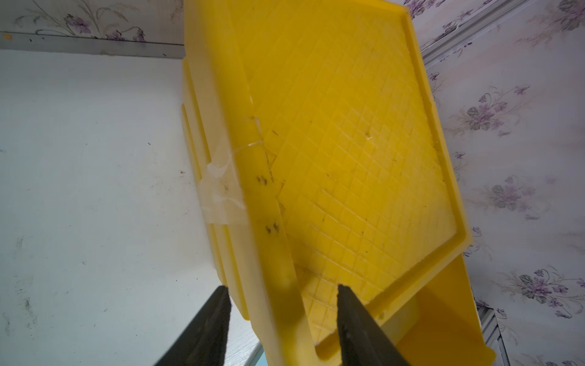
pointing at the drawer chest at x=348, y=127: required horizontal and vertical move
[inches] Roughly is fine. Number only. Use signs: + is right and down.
(2, -2)
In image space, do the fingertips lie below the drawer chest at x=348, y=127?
yes
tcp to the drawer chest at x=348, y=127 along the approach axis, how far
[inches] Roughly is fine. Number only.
3
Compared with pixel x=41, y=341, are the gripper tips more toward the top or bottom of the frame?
top
